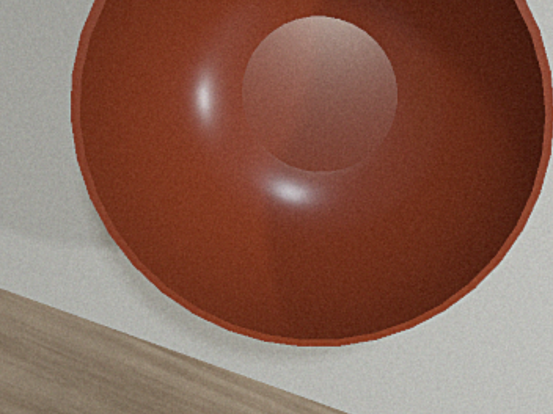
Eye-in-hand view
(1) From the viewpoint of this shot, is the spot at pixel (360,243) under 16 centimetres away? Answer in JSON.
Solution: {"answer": false}
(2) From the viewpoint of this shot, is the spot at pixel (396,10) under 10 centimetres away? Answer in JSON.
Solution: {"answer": false}
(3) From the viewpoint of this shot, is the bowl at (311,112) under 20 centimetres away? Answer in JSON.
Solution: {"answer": false}
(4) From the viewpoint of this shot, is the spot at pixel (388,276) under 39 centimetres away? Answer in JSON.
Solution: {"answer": true}
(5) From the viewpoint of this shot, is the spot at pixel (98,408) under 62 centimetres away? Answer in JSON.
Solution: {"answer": true}
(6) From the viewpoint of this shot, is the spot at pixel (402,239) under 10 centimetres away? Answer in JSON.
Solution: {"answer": false}
